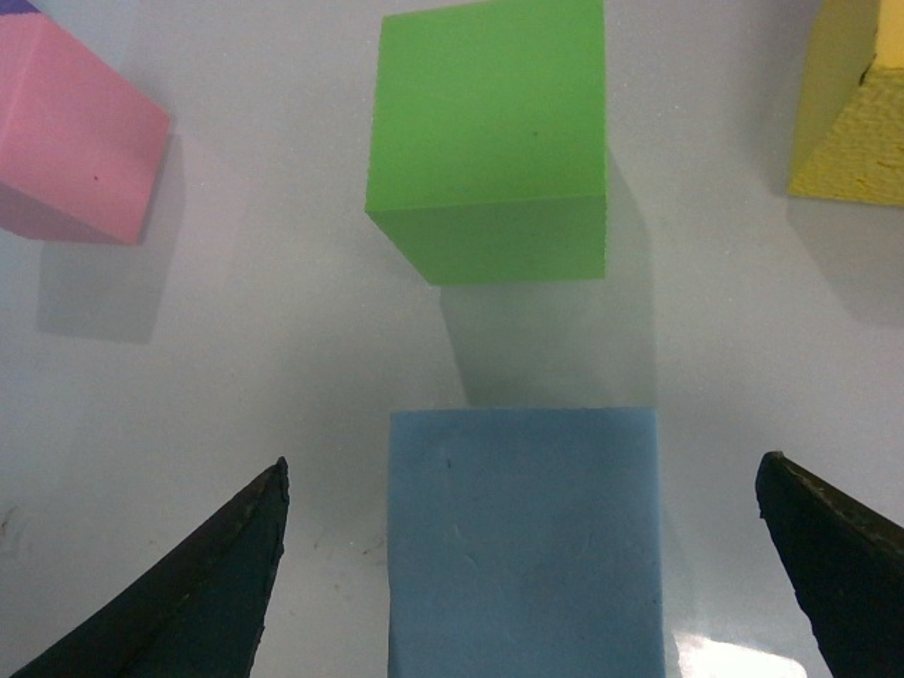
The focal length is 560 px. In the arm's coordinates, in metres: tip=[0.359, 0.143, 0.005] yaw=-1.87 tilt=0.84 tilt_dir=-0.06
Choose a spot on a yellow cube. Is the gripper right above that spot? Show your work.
Yellow cube: pixel (856, 115)
Where the gripper would land: (510, 477)
Gap right in the image: about 0.086 m
Gap up in the image: about 0.090 m
Image right, in the arm's axes = (cos(yaw), sin(yaw)) = (cos(-1.87), sin(-1.87)) = (-0.295, -0.956)
Image up, in the arm's axes = (-sin(yaw), cos(yaw)) = (0.956, -0.295)
Move = gap right * image right + gap up * image up = 0.086 * (-0.295, -0.956) + 0.090 * (0.956, -0.295) = (0.061, -0.109) m
Target = tip + move = (0.359, 0.143) + (0.061, -0.109) = (0.420, 0.034) m
Length of the move = sqrt(0.061^2 + (-0.109)^2) = 0.125 m
Lined up (within 0.02 m)? 0.125 >= 0.02, so no
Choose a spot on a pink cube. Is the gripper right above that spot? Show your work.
Pink cube: pixel (71, 134)
Where the gripper would land: (510, 477)
Gap right in the image: about -0.163 m
Gap up in the image: about 0.124 m
Image right, in the arm's axes = (cos(yaw), sin(yaw)) = (cos(-1.87), sin(-1.87)) = (-0.295, -0.956)
Image up, in the arm's axes = (-sin(yaw), cos(yaw)) = (0.956, -0.295)
Move = gap right * image right + gap up * image up = -0.163 * (-0.295, -0.956) + 0.124 * (0.956, -0.295) = (0.167, 0.119) m
Target = tip + move = (0.359, 0.143) + (0.167, 0.119) = (0.526, 0.262) m
Length of the move = sqrt(0.167^2 + 0.119^2) = 0.205 m
Lined up (within 0.02 m)? 0.205 >= 0.02, so no
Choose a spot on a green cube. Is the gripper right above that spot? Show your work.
Green cube: pixel (495, 134)
Where the gripper would land: (510, 477)
Gap right in the image: about -0.003 m
Gap up in the image: about 0.086 m
Image right, in the arm's axes = (cos(yaw), sin(yaw)) = (cos(-1.87), sin(-1.87)) = (-0.295, -0.956)
Image up, in the arm's axes = (-sin(yaw), cos(yaw)) = (0.956, -0.295)
Move = gap right * image right + gap up * image up = -0.003 * (-0.295, -0.956) + 0.086 * (0.956, -0.295) = (0.083, -0.023) m
Target = tip + move = (0.359, 0.143) + (0.083, -0.023) = (0.442, 0.120) m
Length of the move = sqrt(0.083^2 + (-0.023)^2) = 0.086 m
Lined up (within 0.02 m)? 0.086 >= 0.02, so no
